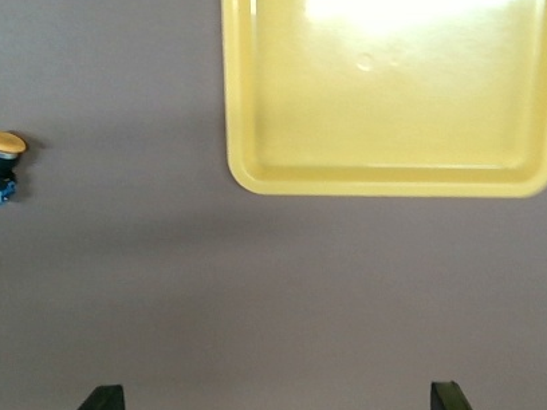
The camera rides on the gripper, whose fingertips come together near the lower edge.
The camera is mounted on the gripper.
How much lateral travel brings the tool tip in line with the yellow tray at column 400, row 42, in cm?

10.1 cm to the right

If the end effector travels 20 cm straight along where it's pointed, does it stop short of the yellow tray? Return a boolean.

true

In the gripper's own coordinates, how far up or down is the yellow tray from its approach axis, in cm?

17.9 cm up

